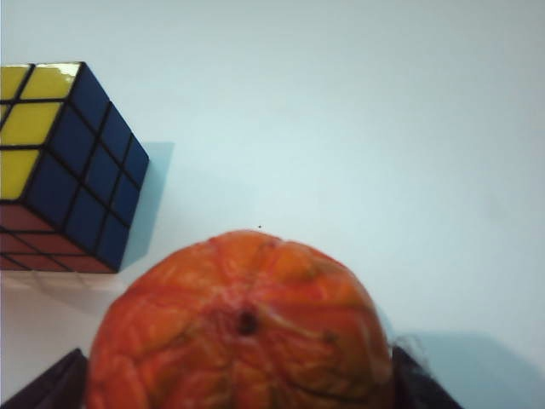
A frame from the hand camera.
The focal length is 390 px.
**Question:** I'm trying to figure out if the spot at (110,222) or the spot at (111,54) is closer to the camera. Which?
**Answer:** The spot at (110,222).

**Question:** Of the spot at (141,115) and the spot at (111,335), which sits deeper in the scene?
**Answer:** The spot at (141,115).

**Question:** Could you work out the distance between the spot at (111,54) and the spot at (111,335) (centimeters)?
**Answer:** 19.2 centimeters.

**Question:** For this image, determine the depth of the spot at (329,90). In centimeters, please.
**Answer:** 19.3 centimeters.

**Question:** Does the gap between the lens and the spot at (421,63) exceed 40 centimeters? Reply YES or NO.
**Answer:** NO.

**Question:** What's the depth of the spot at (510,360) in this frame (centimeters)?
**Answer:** 12.7 centimeters.

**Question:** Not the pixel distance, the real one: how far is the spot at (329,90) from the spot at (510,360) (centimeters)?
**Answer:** 13.5 centimeters.

